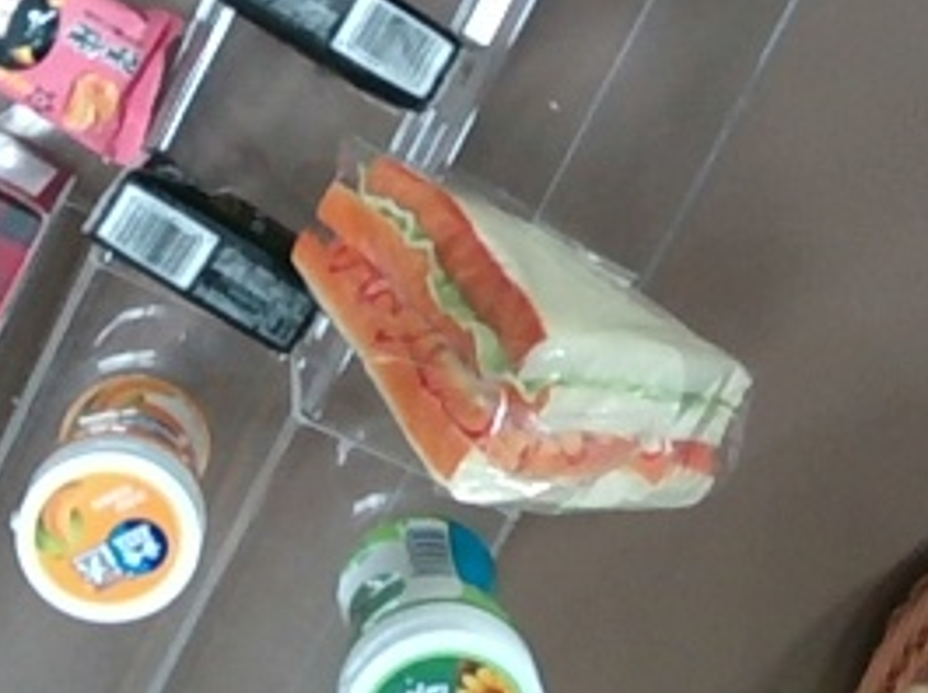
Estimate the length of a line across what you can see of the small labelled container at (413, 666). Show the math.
Actual size ≈ 5.0 cm
Opposite edges: (344, 666), (534, 666)
Apparent size = 534 − 344 = 190 px
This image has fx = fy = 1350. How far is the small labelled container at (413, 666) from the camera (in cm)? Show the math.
Depth = focal length × actual size ÷ apparent size = 1350 × 5.0 ÷ 190 = 35.5 cm
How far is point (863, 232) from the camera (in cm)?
58.1
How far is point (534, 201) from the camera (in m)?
0.57
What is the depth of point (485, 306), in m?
0.33
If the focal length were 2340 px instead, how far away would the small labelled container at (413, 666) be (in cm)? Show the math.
Depth = focal length × actual size ÷ apparent size = 2340 × 5.0 ÷ 190 = 61.6 cm
